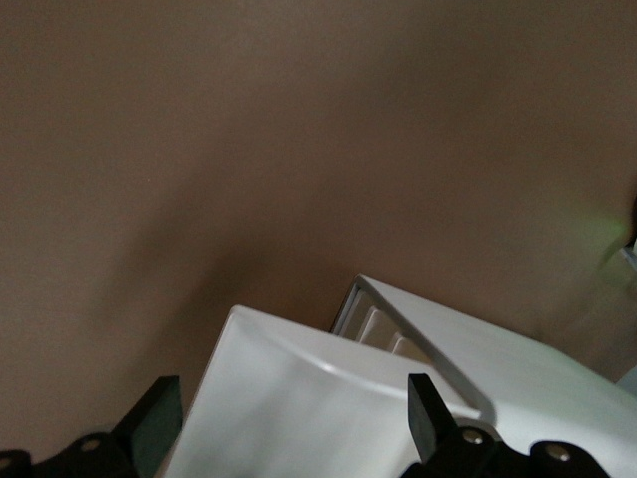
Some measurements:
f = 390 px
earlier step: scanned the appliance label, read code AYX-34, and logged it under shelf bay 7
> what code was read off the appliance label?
AYX-34
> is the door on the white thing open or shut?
the door is open.
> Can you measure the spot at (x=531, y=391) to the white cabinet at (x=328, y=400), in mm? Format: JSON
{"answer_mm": 158}
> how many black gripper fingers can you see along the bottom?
there are two gripper fingers.
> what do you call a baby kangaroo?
a joey
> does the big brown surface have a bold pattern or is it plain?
plain, just some soft shadows
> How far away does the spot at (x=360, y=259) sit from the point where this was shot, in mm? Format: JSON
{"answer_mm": 502}
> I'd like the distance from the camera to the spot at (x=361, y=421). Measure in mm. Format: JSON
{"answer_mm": 292}
